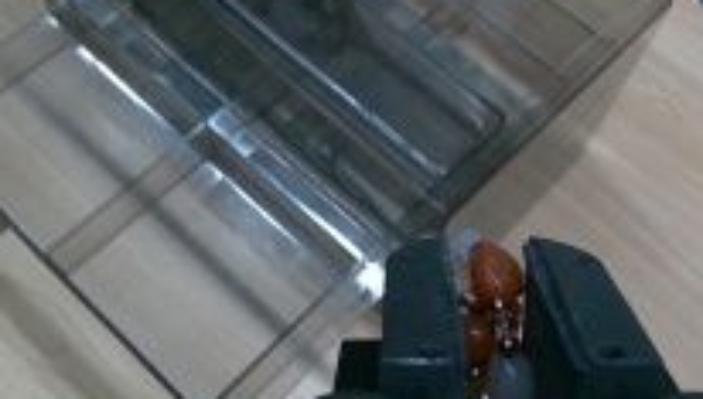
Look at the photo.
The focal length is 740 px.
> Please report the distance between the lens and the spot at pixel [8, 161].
33.9 cm
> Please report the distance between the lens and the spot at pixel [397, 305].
8.7 cm
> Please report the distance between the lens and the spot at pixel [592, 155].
35.6 cm
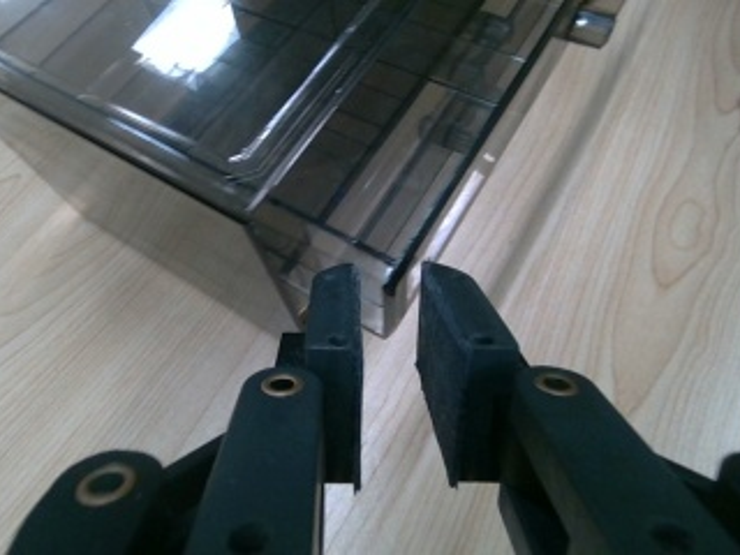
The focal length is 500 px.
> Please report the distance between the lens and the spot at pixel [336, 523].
17.0 cm
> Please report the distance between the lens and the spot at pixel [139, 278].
20.9 cm
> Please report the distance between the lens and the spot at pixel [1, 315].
20.3 cm
